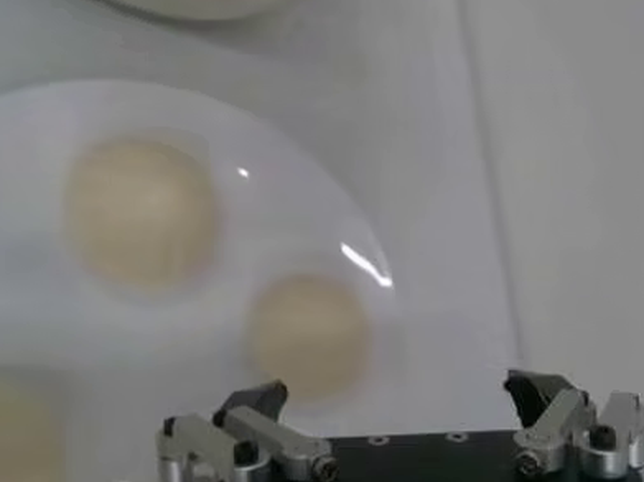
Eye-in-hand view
the surface at (284,277) distance from viewpoint (m)	0.37
the baozi located at (310,334) depth from viewpoint (m)	0.37
the surface at (267,181) observed depth (m)	0.37
the surface at (155,412) range from camera (m)	0.30
more distant of the surface at (76,318) / the surface at (567,137)	surface at (567,137)
